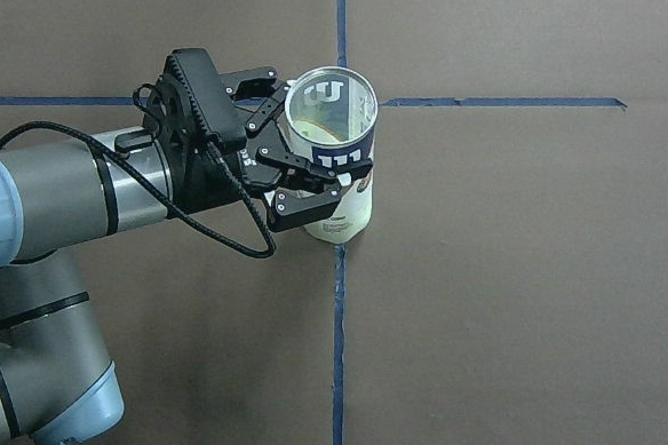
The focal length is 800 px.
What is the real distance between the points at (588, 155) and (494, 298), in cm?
19.8
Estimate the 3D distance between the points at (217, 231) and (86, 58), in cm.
26.2
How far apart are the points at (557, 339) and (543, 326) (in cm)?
1.8
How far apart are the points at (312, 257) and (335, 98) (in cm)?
19.0
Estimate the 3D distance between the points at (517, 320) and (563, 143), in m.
0.208
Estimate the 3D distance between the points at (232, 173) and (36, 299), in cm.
18.3
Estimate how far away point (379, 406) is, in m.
0.782
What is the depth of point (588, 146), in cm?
88.6
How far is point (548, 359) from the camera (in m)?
0.796
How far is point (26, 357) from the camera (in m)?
0.616
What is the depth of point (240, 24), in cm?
93.4
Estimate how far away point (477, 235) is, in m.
0.848
